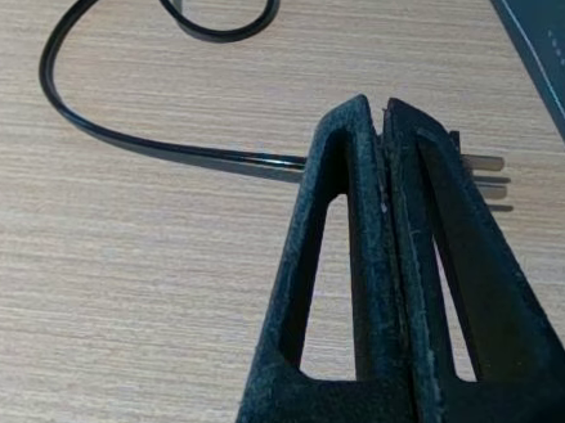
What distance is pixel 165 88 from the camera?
1.021 ft

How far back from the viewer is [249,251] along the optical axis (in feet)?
0.862

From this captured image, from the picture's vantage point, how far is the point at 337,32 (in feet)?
1.072

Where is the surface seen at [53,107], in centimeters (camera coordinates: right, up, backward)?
(-8.3, 3.9, -30.5)

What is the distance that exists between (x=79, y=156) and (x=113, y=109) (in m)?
0.025

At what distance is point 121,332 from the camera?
0.243 meters

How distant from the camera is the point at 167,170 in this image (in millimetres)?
284

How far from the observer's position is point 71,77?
31.5cm

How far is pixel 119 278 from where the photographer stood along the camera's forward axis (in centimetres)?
25.6

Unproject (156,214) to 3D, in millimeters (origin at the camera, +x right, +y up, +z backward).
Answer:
(-41, 0, -272)

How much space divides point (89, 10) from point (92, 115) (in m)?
0.063

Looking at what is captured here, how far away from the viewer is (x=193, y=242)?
0.866ft

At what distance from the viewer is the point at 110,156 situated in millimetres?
289

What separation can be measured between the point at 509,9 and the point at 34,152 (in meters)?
0.186

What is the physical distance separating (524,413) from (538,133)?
233 mm

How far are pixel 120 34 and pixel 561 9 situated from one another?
16.9 cm

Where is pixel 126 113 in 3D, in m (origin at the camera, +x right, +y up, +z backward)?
(-0.056, 0.036, -0.303)
